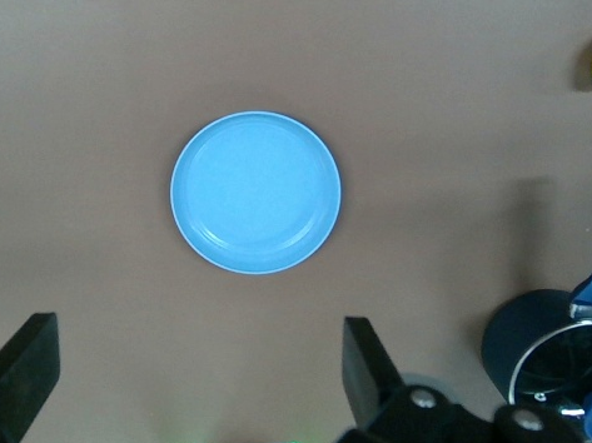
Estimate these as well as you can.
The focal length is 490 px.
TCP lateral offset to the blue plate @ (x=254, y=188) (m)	right by 0.04
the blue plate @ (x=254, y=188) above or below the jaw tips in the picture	above
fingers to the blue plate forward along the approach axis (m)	0.41
